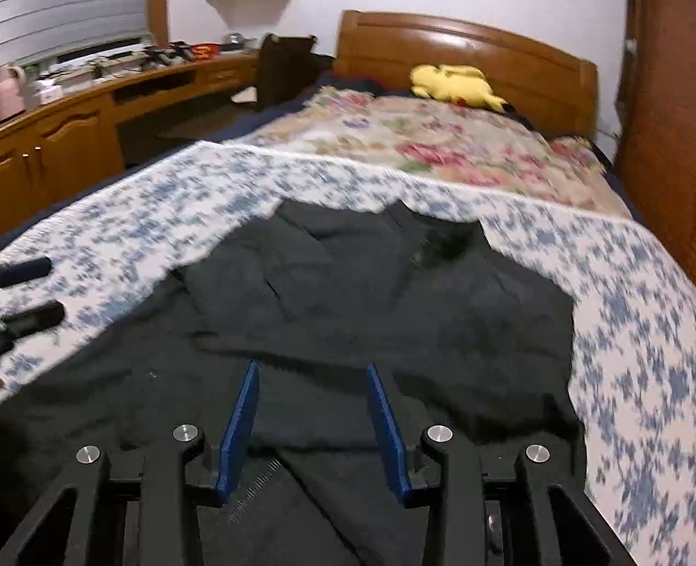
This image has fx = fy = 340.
Q: how much further back is the point at x=213, y=225 compared to the point at x=246, y=279
[A] 13.5 centimeters
[B] 24.6 centimeters
[C] 45.1 centimeters
A: [A]
Q: how much further back is the point at x=116, y=411 compared to the point at x=227, y=484
[A] 34.7 centimeters
[B] 23.9 centimeters
[C] 16.5 centimeters
A: [C]
Q: how much further back is the point at x=321, y=440 compared to the point at x=295, y=495
[A] 4.0 centimeters
[B] 8.7 centimeters
A: [A]
Q: Distance of the point at x=366, y=437 from the lens?
[A] 25.2 centimeters
[B] 12.8 centimeters
[C] 17.9 centimeters
A: [A]
Q: Straight-line distance, the point at x=246, y=279 to the point at x=366, y=437?
[A] 5.2 centimeters
[B] 21.8 centimeters
[C] 2.6 centimeters
[D] 10.7 centimeters
A: [B]
Q: Work out how far the point at x=321, y=440 is from the point at x=213, y=225.
[A] 39.1 centimeters
[B] 19.6 centimeters
A: [A]
Q: Calculate the distance from the point at x=116, y=411 to the point at x=227, y=484.
[A] 52.5 centimeters
[B] 24.8 centimeters
A: [B]
